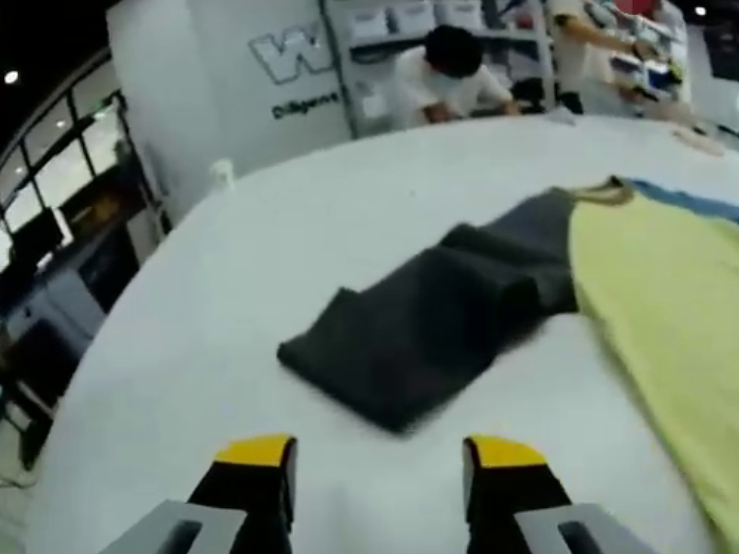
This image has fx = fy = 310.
When you look at this photo, can you tell me which of the two, the dark grey sleeve located at (421, 324) or the white table located at (238, 257), is positioned farther away from the camera that took it?
The white table sits farther back.

Estimate the distance between the camera and the spot at (401, 96).
1151 mm.

The spot at (568, 396) closer than the spot at (479, 179)? Write 1 for yes and 0 for no.
1

What distance separates the spot at (506, 243) from the camera?
That's 257 mm.

From the dark grey sleeve located at (421, 324), how far is the white table located at (238, 257)?
Straight line: 278 mm.

Which is the more distant of the spot at (268, 93) and the spot at (617, 373)?
It would be the spot at (268, 93).

Not the pixel distance, the real one: how far is the spot at (617, 373) from the spot at (268, 93)?
Best guess: 2689 mm.

